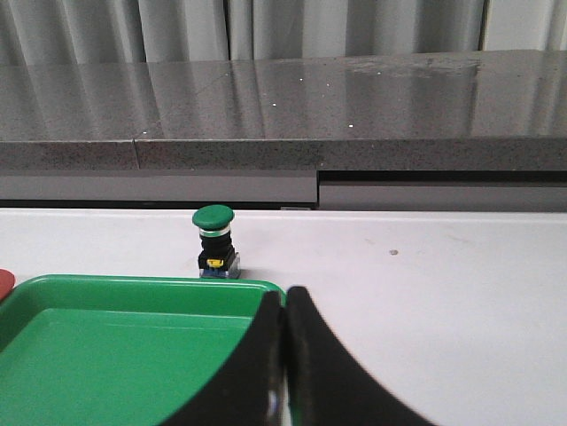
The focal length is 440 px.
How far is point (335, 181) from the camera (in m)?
0.55
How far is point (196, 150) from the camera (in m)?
0.53
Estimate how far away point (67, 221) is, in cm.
56.2
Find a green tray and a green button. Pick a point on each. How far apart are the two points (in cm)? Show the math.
Green tray: at (109, 350), depth ≈ 35.7 cm
Green button: at (215, 216), depth ≈ 39.4 cm
Difference across the image ≈ 13.3 cm
Depth difference = 39.4 - 35.7 = 3.7 cm
Straight-line distance = √(difference across the image² + depth difference²) = √(13.3² + 3.7²) = 13.8 cm
